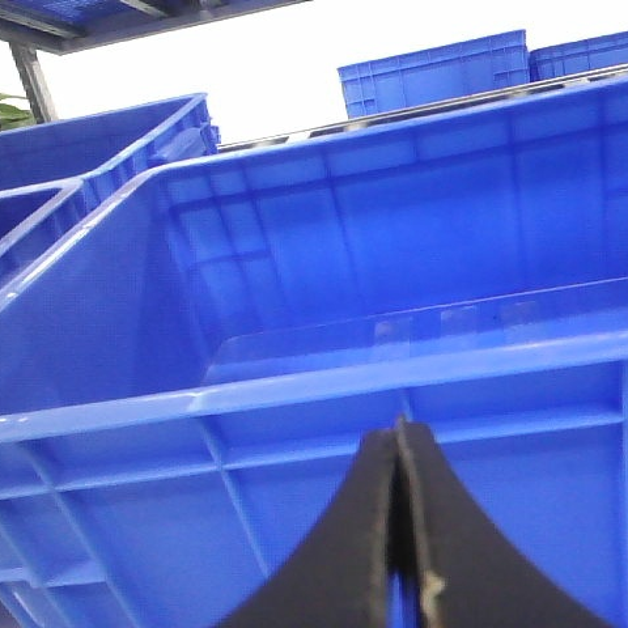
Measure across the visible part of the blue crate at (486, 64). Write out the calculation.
Physical size ~ 42.2 cm
Edges: (342, 93), (527, 55)
Apparent size = sqrt((527 - 342)**2 + (93 - 55)**2) = 189 px
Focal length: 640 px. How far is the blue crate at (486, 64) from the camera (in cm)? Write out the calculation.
Depth = focal length * physical size / apparent size = 640 * 42.2 / 189 = 142.9 cm
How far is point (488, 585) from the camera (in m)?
0.068
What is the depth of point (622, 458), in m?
0.219
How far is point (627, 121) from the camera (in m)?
0.465
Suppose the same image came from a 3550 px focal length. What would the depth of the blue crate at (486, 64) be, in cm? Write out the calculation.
Depth = focal length * physical size / apparent size = 3550 * 42.2 / 189 = 792.6 cm
